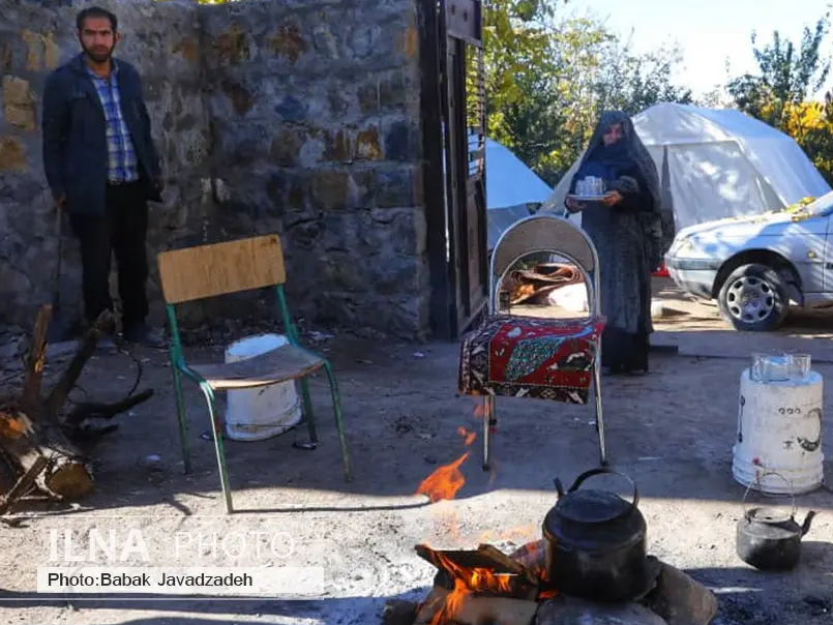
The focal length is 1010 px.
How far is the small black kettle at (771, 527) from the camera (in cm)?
364.3
